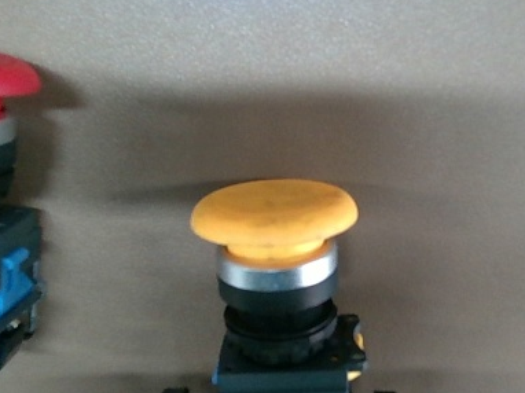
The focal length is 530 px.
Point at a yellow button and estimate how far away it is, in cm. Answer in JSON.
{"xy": [265, 220], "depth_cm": 11.6}
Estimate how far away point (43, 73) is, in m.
0.131
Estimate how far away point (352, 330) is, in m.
0.143
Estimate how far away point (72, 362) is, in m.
0.155
